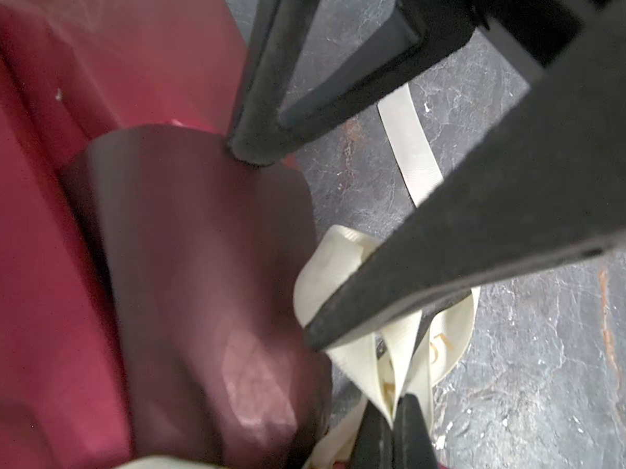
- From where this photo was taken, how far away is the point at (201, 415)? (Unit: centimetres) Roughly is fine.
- Close to 9 centimetres.
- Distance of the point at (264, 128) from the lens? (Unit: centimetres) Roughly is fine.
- Approximately 10 centimetres.
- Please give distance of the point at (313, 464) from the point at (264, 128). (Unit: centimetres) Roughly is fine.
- Around 8 centimetres.
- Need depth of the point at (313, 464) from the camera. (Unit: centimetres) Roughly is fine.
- The point at (313, 464) sits about 9 centimetres away.
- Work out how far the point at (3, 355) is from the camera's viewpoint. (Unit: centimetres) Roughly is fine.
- I'd say 10 centimetres.
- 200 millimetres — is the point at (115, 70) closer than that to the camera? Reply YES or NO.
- YES
